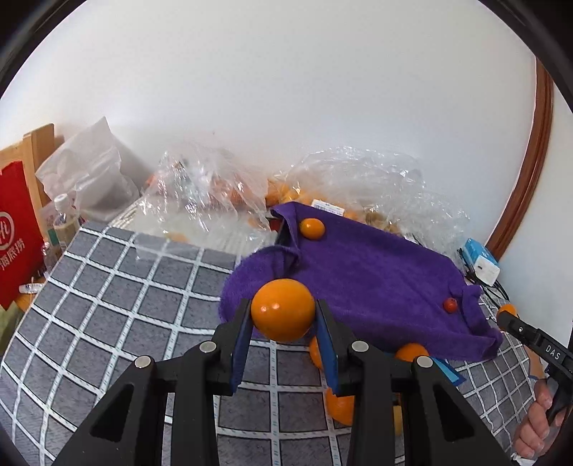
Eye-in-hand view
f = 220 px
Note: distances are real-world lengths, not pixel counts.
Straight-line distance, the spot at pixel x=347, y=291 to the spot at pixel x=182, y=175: twenty-six centimetres.
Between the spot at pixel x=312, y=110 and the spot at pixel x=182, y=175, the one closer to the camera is the spot at pixel x=182, y=175.
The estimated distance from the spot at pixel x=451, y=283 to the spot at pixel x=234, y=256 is thirty-six centimetres.
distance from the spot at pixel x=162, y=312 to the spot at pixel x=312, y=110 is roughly forty-one centimetres
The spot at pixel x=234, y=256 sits twenty-five centimetres from the camera.
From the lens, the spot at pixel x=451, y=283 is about thirty-one centimetres away.
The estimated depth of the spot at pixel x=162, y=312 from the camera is seventeen centimetres.
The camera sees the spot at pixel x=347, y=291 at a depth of twenty-five centimetres.
